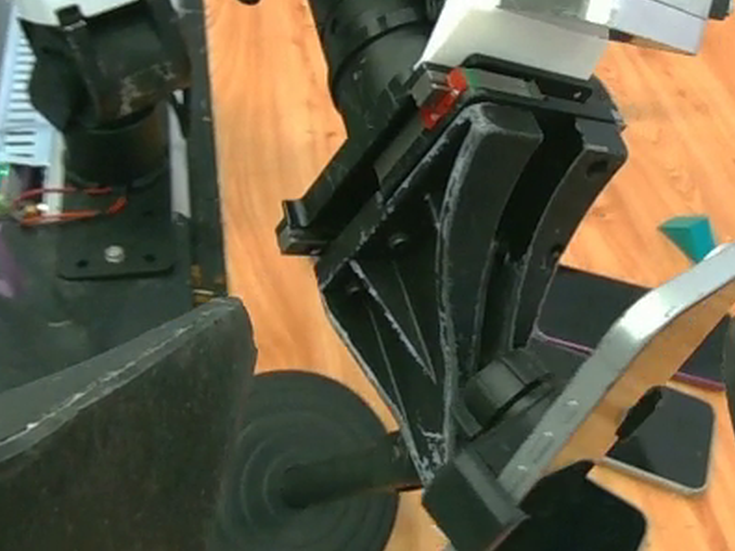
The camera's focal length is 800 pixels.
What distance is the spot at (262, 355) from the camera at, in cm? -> 52.7
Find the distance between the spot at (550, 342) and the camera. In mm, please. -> 540
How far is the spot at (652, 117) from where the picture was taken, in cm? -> 71.0
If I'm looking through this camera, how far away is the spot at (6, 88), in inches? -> 25.6
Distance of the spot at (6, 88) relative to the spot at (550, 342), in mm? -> 451
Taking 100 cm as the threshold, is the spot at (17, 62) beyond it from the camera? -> no
